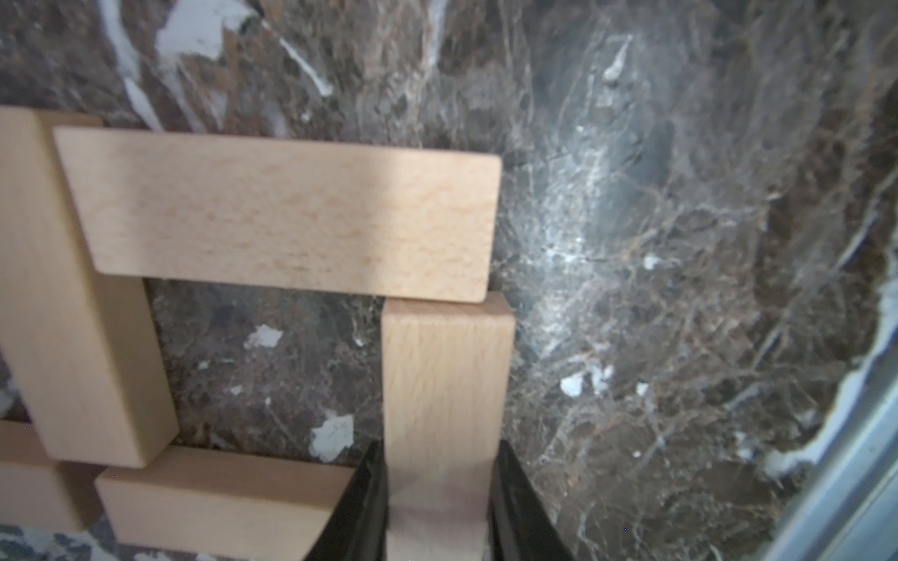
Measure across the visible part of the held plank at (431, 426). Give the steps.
True size ≈ 2.9 cm
Edge pixels: (383, 426), (501, 426)
Apparent size = 501 − 383 = 118 px
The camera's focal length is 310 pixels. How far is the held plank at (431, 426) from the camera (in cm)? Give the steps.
Depth = focal length × true size ÷ apparent size = 310 × 2.9 ÷ 118 = 7.6 cm
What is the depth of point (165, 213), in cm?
6.6
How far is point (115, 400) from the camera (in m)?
0.083
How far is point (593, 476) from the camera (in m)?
0.105
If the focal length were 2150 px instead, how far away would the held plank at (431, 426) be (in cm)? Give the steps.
Depth = focal length × true size ÷ apparent size = 2150 × 2.9 ÷ 118 = 52.8 cm
